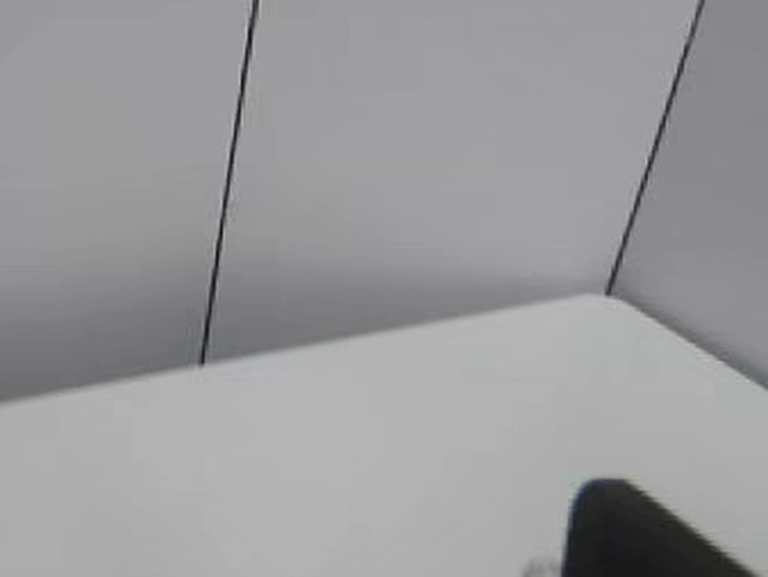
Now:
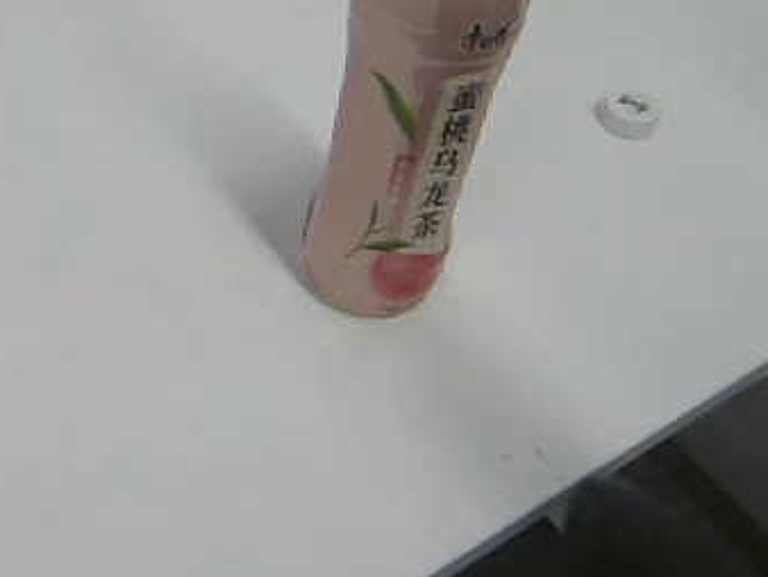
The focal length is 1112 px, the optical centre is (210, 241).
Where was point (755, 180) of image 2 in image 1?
out of view
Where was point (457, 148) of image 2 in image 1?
out of view
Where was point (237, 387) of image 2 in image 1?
out of view
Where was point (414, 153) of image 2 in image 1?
out of view
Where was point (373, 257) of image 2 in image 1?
out of view
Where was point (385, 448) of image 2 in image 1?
out of view
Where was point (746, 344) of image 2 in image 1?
out of view
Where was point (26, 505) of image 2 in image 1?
out of view
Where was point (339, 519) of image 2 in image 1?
out of view
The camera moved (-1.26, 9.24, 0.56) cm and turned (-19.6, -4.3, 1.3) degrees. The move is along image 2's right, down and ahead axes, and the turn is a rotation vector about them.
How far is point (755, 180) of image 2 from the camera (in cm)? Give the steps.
Same point in image 1: out of view, so can't triangulate
Depth ≈ 48.2 cm
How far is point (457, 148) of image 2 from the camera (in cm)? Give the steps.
Same point in image 1: out of view, so can't triangulate
Depth ≈ 35.6 cm
